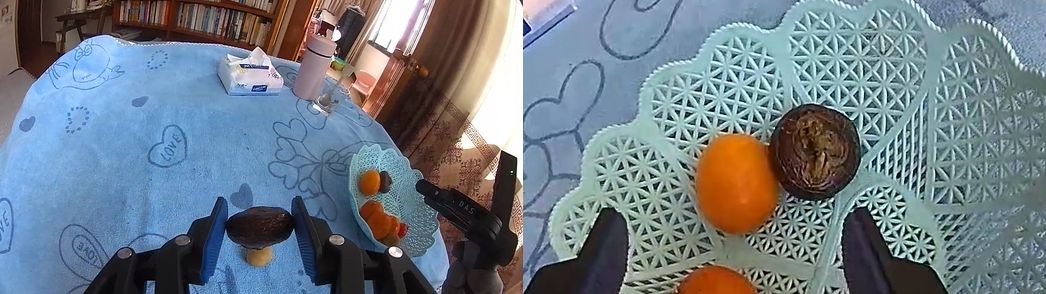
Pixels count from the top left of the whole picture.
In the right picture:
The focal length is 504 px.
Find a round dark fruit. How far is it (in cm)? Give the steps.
Pixel: (813, 150)
Opposite edges: (796, 197), (831, 109)
Size in pixels = √((831 − 796)² + (197 − 109)²) = 95 px
Physical size ≈ 4.2 cm
Distance from the camera = focal length × physical size / size in pixels = 504 × 4.2 / 95 = 22.3 cm
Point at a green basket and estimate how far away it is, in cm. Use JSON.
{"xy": [1021, 146], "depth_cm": 15.9}
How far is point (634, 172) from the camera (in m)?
0.236
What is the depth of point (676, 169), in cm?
24.0
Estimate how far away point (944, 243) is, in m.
0.183
